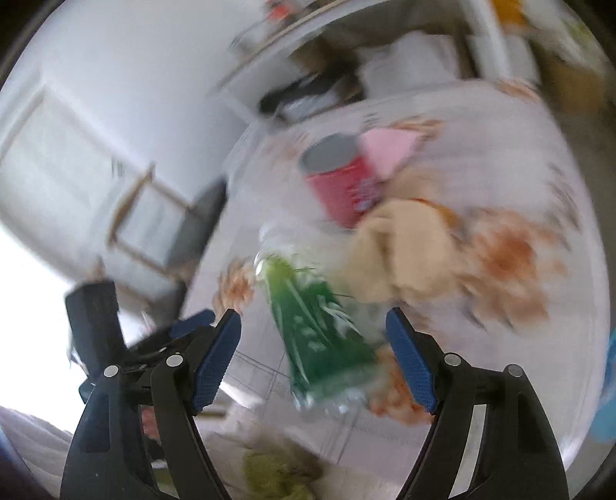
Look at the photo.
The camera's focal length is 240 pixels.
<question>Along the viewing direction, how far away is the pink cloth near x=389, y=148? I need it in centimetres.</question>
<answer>25.6 cm</answer>
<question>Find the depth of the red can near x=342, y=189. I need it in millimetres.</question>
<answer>196 mm</answer>
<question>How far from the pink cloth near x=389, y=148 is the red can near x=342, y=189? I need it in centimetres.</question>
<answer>11.5 cm</answer>
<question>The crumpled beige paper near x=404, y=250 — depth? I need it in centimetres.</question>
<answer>17.7 cm</answer>
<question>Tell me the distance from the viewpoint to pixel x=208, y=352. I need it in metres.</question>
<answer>0.075 m</answer>
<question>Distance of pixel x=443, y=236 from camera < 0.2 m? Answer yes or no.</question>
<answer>yes</answer>
